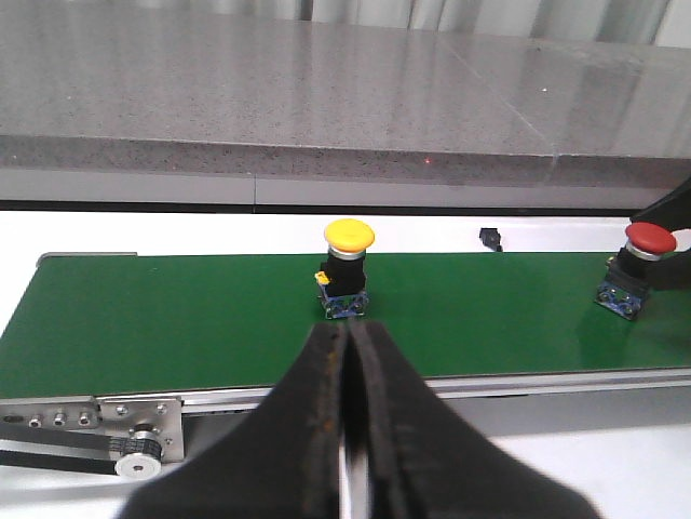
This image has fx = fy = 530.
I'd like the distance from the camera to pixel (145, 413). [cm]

34.6

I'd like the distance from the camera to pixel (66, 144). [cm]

57.8

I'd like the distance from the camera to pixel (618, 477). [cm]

39.6

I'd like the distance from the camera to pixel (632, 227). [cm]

43.1

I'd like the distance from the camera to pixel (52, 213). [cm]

61.6

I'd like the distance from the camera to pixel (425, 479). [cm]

5.6

